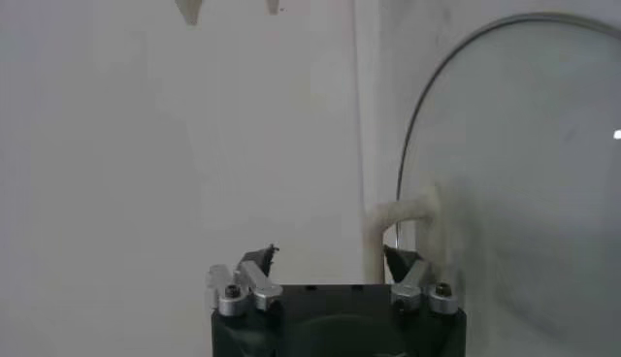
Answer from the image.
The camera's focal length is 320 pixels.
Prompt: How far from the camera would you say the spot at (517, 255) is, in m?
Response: It's 0.16 meters away.

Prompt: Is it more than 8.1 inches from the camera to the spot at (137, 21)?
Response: Yes.

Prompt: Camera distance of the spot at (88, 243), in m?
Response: That's 0.50 meters.

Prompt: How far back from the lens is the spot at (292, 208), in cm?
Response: Looks like 54 centimeters.

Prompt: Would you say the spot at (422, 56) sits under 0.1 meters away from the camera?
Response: No.

